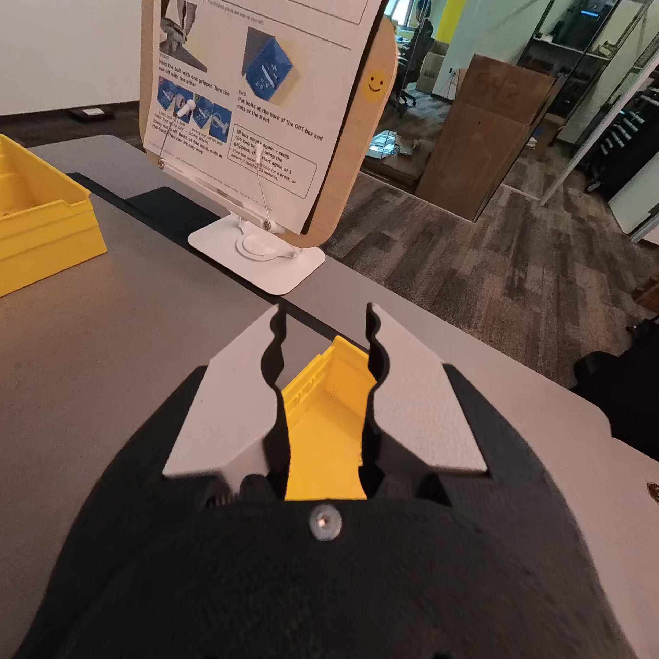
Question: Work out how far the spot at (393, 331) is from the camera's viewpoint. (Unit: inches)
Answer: 4.3 in

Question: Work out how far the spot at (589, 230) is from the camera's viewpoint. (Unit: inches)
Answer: 112.0 in

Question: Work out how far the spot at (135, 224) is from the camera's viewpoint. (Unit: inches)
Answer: 20.1 in

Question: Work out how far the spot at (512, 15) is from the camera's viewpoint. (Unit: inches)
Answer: 179.1 in

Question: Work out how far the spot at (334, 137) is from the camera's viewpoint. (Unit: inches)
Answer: 11.8 in

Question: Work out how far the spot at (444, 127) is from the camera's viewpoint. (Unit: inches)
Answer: 83.8 in

